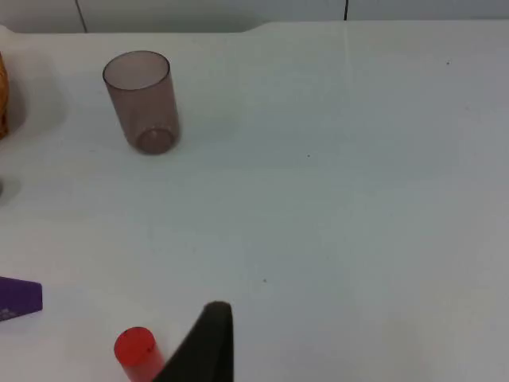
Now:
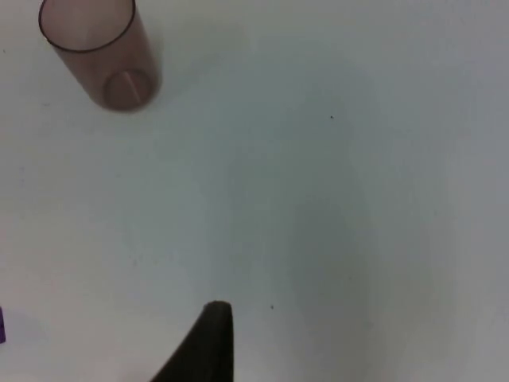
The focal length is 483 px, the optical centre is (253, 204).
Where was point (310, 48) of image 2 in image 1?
[292, 119]
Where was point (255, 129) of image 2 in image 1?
[251, 166]
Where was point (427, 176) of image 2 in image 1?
[383, 194]
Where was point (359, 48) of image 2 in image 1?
[328, 118]
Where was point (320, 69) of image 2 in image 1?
[299, 130]
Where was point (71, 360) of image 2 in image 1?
[96, 322]
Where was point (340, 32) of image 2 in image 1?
[314, 109]
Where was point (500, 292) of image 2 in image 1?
[447, 270]
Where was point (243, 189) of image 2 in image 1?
[242, 204]
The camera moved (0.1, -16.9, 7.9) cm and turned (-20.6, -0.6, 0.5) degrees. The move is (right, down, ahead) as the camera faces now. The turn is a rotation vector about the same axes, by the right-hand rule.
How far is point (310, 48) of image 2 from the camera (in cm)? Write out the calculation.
In image 1: (292, 119)
Lens distortion: small
Corrected for the turn = (292, 119) rotated by (20.6, 0.6, -0.5) degrees = (301, -82)
Shift in y = -82 - 48 = -130 px
Pixels from centre = -82 - 204 = -286 px
Depth = (focal length * move down - pixels from centre * move ahead) / shift = (483 * (-16.9) - (-286) * 7.9) / (-130) = (-8162.7 - (-2259.4)) / (-130) = -5903.3 / (-130) = 45.4 cm
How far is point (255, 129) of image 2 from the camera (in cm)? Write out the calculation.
In image 1: (251, 166)
Lens distortion: small
Corrected for the turn = (251, 166) rotated by (20.6, 0.6, -0.5) degrees = (255, -22)
Shift in y = -22 - 129 = -151 px
Pixels from centre = -22 - 204 = -226 px
Depth = (focal length * move down - pixels from centre * move ahead) / shift = (483 * (-16.9) - (-226) * 7.9) / (-151) = (-8162.7 - (-1785.4)) / (-151) = -6377.3 / (-151) = 42.2 cm
